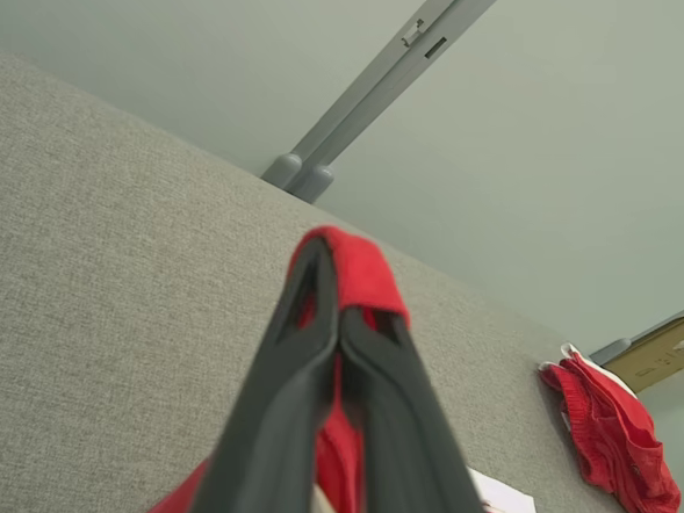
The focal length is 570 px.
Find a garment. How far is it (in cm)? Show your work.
Location: (621, 452)
Opposite edges: (577, 456), (653, 424)
Apparent size = √((653 - 577)² + (456 - 424)²) = 82 px
Real size ≈ 6.9 cm
Distance = focal length · real size / apparent size = 570 · 6.9 / 82 = 48.0 cm
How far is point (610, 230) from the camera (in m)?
0.975
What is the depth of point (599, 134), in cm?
81.8
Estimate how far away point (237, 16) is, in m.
0.628
